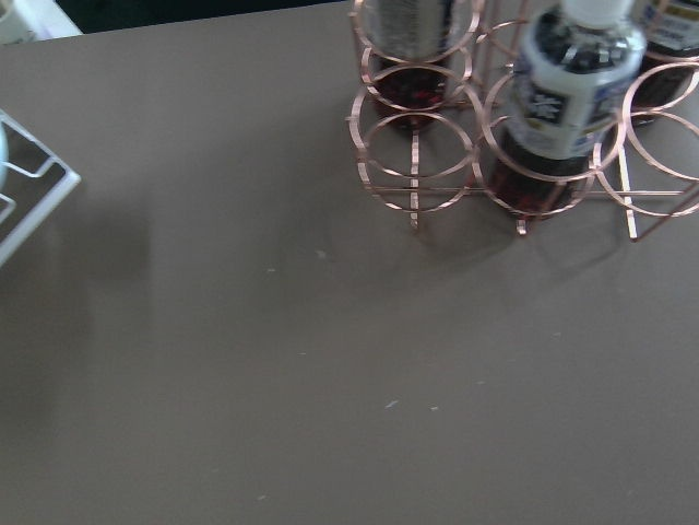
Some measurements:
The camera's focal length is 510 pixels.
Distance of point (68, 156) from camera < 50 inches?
yes
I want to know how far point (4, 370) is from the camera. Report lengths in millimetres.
440 millimetres
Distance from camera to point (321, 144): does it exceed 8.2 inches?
yes
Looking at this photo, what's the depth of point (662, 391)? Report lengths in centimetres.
38.6 centimetres
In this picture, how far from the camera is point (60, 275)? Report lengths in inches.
18.0 inches
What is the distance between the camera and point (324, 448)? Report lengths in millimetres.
398 millimetres
